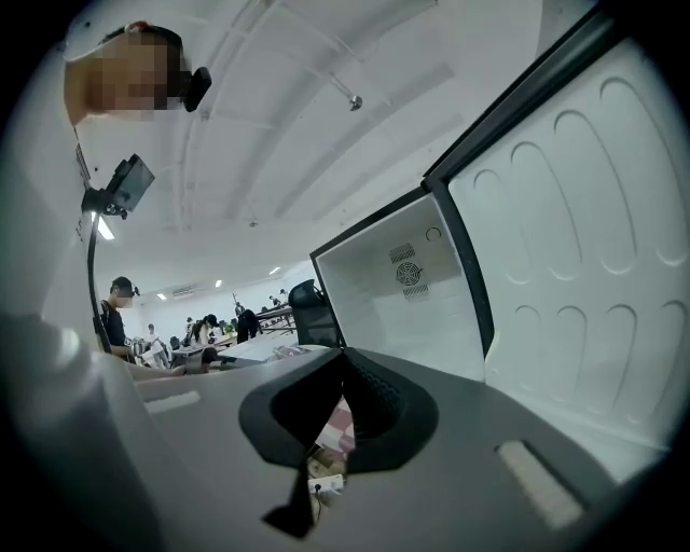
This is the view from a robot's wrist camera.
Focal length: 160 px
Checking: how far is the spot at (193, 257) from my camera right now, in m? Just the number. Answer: 3.67
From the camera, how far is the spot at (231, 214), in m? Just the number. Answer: 3.43
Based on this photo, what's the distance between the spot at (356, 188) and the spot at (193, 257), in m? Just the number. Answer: 5.11
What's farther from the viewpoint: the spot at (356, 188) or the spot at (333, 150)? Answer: spot at (356, 188)
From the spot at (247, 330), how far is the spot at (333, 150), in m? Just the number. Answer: 3.74
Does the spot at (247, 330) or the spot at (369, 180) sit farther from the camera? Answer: spot at (369, 180)
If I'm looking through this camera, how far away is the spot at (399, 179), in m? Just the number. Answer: 3.88
